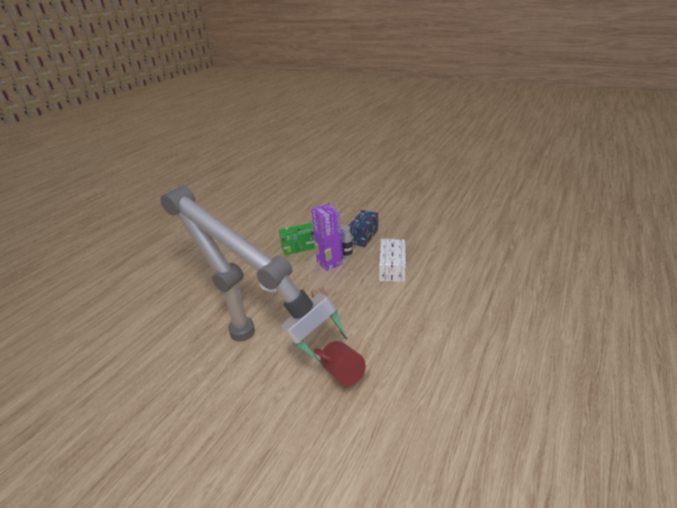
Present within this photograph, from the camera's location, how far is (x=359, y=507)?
75.6cm

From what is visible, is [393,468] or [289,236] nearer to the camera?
[393,468]

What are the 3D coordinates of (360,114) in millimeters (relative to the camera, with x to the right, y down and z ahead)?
(155, -962, 2813)

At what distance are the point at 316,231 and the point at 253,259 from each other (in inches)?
18.14

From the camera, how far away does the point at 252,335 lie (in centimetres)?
112.5

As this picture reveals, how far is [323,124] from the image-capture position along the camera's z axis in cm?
266.9

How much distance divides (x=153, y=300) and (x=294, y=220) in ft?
2.021

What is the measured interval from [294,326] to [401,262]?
1.647ft

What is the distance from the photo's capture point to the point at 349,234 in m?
1.367

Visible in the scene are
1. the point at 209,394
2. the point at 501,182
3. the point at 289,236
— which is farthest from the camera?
the point at 501,182

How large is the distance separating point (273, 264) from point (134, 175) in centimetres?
162.7

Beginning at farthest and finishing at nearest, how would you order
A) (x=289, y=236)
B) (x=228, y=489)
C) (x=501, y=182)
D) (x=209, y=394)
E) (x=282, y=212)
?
1. (x=501, y=182)
2. (x=282, y=212)
3. (x=289, y=236)
4. (x=209, y=394)
5. (x=228, y=489)

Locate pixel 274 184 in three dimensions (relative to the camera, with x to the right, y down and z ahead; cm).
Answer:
(-30.6, -33.5, 195.0)

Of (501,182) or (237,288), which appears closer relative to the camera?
(237,288)

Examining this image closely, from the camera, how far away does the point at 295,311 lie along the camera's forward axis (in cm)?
88.5

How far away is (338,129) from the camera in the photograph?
2.567m

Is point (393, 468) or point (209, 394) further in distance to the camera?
point (209, 394)

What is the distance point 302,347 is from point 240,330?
0.868 feet

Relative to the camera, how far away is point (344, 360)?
0.919m

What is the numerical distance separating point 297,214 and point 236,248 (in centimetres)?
81.7

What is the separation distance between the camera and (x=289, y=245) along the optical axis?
1.428m

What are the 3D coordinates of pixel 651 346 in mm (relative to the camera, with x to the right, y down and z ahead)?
(790, 234, 1028)

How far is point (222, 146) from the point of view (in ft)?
7.983
